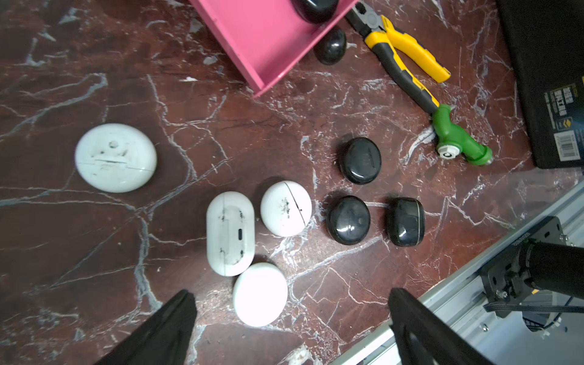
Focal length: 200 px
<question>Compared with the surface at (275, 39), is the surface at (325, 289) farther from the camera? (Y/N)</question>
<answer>Y.</answer>
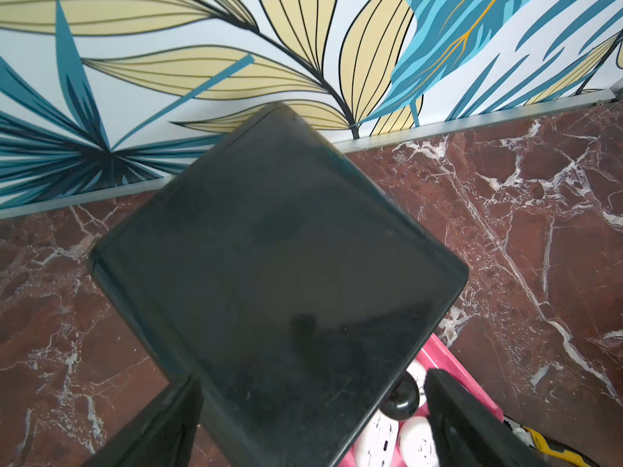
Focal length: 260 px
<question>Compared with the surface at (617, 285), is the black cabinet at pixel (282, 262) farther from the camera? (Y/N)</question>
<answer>N.</answer>
